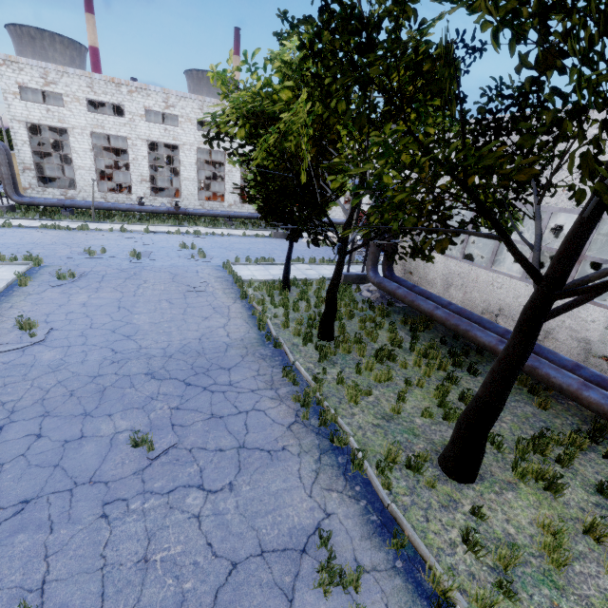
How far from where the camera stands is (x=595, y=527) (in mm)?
5137

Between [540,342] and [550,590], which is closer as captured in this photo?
[550,590]

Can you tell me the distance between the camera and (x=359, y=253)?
83.3ft

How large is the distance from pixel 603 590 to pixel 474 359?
21.9 ft

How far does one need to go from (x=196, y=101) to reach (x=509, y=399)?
34.4 m

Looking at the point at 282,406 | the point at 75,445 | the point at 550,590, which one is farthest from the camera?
the point at 282,406

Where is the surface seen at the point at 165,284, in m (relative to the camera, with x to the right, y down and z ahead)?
(-6.28, -0.88, 13.80)

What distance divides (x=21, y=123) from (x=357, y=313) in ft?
106

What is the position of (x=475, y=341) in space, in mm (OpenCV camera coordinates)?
(5535, 1211, 9812)

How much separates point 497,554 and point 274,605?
3.54 metres

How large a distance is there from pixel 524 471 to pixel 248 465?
543 cm

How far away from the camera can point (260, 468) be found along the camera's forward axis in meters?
5.70

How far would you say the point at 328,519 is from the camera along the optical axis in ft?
16.4

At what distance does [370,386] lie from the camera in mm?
8477

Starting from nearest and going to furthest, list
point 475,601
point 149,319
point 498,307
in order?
point 475,601, point 149,319, point 498,307

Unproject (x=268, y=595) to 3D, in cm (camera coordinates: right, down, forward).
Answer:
(-47, 383, 399)

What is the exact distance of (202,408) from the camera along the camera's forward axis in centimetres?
697

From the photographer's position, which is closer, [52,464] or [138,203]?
[52,464]

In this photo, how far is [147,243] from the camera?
65.9 feet

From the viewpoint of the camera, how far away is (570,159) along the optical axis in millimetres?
2873

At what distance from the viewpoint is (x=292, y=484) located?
5488mm

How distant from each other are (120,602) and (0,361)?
7004 millimetres

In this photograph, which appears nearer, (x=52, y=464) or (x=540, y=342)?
(x=52, y=464)
